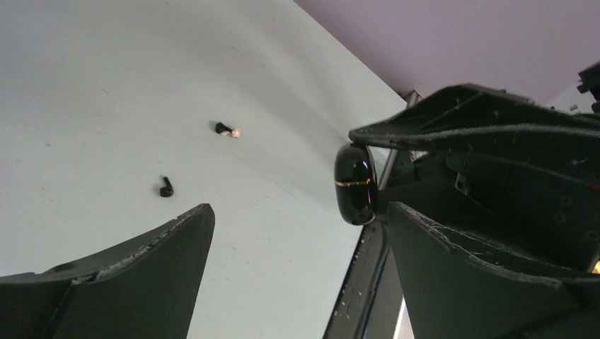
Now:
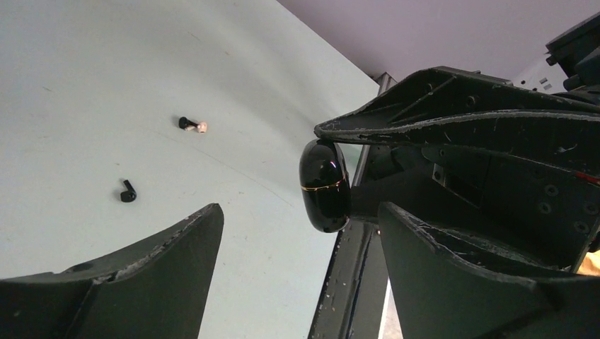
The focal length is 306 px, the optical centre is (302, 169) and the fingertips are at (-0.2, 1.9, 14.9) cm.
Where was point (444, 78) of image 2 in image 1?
[471, 94]
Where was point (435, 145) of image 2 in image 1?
[458, 154]
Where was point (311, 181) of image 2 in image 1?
[345, 177]
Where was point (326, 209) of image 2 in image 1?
[356, 203]
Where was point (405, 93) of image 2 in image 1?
[433, 106]
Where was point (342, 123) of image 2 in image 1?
[374, 129]
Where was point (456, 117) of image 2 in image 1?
[479, 128]
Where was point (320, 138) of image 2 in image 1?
[354, 141]
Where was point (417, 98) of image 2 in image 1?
[444, 111]
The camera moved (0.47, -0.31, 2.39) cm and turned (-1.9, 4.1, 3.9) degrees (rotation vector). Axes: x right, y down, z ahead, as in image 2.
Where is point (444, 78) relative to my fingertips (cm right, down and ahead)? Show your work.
Same point in image 1: (471, 94)
Lens distortion: small
Without the rotation = (471, 94) rotated by (1.9, -4.1, -3.9) degrees = (439, 76)
Shift in x = 439 - 444 = -5 px, too small to triangulate
Depth by eye: about 16.4 cm
Right of the camera: about 7.7 cm
Down from the camera: about -5.0 cm
Offset = (right, down, depth) - fingertips = (7.7, -5.0, 16.4) - (-0.2, 1.9, 14.9) = (7.9, -6.9, 1.5) cm
Between the fingers? no
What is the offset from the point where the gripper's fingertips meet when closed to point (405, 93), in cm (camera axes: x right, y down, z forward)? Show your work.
Same point in image 1: (433, 106)
Lens distortion: small
Without the rotation = (433, 106) rotated by (1.9, -4.1, -3.9) degrees = (404, 89)
Shift in y = 89 - 93 = -4 px, too small to triangulate
Depth by eye: about 17.5 cm
Right of the camera = (x - centre x) * depth / focal length = (405 - 302) * 17.5 / 306 = 5.9 cm
Down from the camera = (y - centre y) * depth / focal length = (93 - 169) * 17.5 / 306 = -4.3 cm
Offset = (right, down, depth) - fingertips = (5.9, -4.3, 17.5) - (-0.2, 1.9, 14.9) = (6.1, -6.2, 2.6) cm
Between the fingers? no
